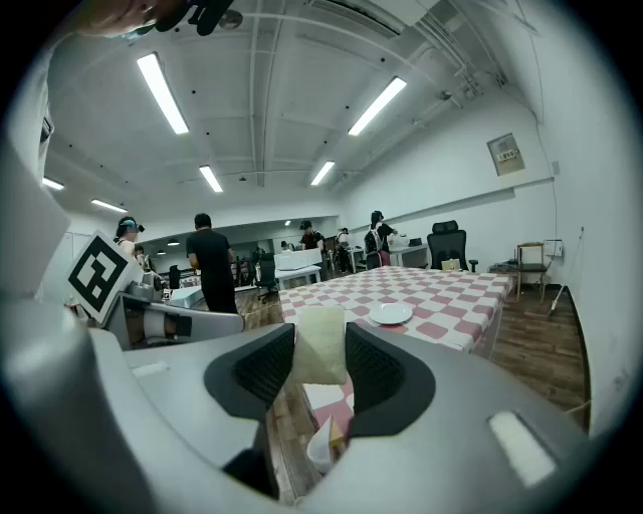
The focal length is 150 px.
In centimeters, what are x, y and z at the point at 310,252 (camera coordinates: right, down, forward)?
(-18.4, -1.2, 233.4)

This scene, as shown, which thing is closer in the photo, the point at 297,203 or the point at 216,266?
the point at 216,266

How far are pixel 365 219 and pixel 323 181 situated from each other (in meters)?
2.006

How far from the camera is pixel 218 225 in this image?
4.185m

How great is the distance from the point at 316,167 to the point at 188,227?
171.22 inches

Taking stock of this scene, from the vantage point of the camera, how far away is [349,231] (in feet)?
18.057

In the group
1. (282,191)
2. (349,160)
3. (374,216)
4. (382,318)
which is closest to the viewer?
(382,318)

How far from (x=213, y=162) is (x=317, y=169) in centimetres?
278.1

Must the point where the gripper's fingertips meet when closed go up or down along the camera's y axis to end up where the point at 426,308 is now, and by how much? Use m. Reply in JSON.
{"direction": "down", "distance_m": 0.147}

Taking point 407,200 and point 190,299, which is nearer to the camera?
point 190,299

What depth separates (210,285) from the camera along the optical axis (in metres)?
1.276

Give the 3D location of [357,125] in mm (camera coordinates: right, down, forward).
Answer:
(532, -1979, 1926)

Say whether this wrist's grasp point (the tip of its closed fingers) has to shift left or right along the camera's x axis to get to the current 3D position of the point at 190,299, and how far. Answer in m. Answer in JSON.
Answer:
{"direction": "left", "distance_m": 1.364}

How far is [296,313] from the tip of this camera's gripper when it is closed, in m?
0.586

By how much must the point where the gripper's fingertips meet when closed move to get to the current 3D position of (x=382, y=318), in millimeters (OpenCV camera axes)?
(210, 172, 371)

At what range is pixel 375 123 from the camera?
7.870 feet

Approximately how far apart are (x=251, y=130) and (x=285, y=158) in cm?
132.0

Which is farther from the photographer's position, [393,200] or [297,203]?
[297,203]

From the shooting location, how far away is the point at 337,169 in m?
4.147

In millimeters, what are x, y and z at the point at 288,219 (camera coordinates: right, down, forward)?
(-1158, -1158, 5042)

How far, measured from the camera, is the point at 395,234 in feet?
9.172

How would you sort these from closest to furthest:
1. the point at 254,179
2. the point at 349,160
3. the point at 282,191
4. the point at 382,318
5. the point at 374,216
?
the point at 382,318, the point at 374,216, the point at 349,160, the point at 254,179, the point at 282,191

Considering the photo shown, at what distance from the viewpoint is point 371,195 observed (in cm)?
400.8

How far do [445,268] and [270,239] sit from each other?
549.6 centimetres

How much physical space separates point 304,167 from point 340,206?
6.776 feet

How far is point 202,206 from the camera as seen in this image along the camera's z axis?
155.80 inches

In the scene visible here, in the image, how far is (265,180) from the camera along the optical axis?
14.063 ft
